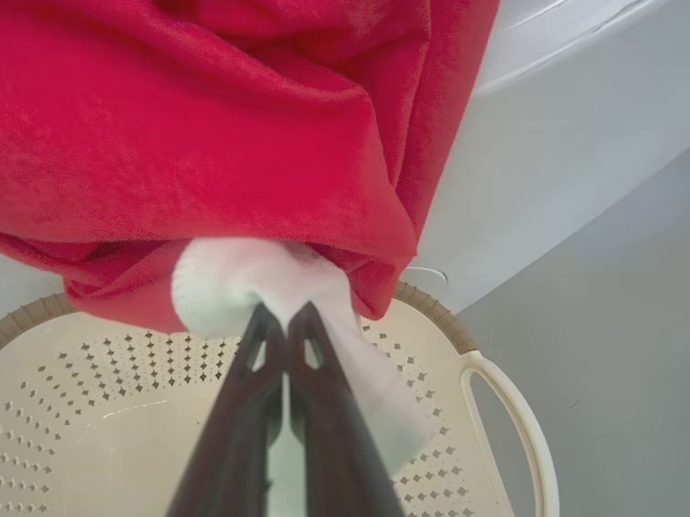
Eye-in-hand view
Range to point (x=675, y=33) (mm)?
140 millimeters
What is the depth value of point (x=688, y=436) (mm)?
467 millimeters
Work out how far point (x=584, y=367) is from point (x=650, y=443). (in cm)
8.5 centimeters
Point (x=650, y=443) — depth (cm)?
44.9 centimeters
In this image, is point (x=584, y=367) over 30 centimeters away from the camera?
yes
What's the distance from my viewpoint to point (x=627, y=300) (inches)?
21.1 inches
